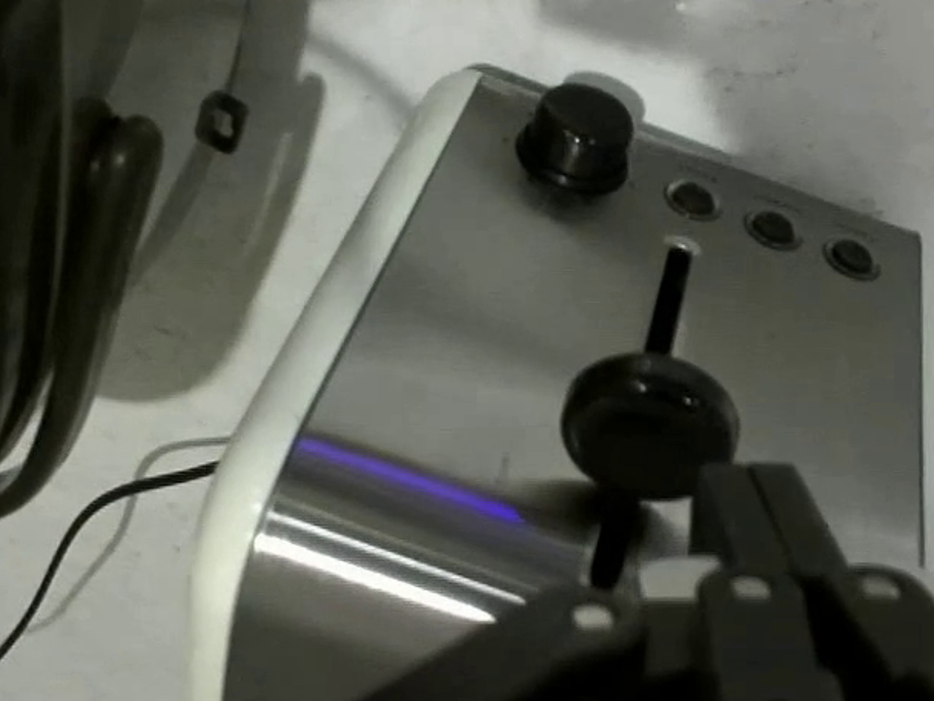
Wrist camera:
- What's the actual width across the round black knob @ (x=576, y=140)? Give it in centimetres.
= 2.5
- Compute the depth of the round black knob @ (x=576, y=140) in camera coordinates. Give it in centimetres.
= 27.5
